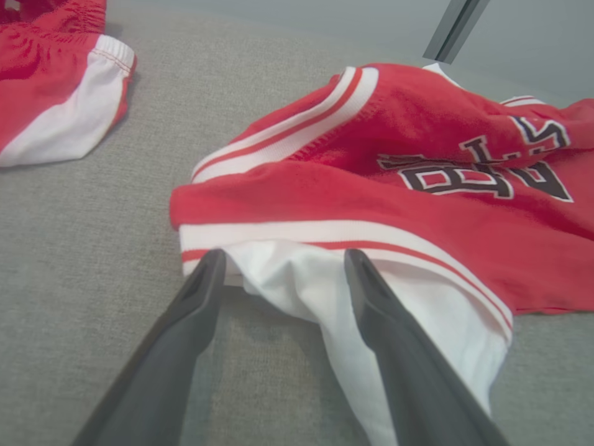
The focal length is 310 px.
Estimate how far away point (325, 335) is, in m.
0.115
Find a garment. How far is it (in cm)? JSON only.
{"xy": [509, 214], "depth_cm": 18.4}
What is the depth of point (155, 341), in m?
0.068
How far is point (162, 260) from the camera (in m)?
0.140
